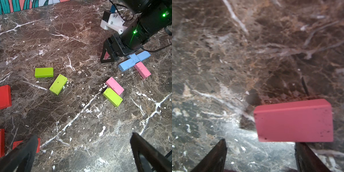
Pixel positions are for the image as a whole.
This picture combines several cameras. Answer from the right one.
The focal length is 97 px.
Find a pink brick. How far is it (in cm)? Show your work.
Pixel: (295, 120)
Edges: (255, 124), (332, 120)
Span in pixels = √((332 − 255)² + (124 − 120)²) = 77 px
True span ≈ 5.9 cm
Depth = focal length × true span ÷ span in pixels = 97 × 5.9 ÷ 77 = 7.4 cm
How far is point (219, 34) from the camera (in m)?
0.091
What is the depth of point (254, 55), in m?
0.087
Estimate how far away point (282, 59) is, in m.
0.082
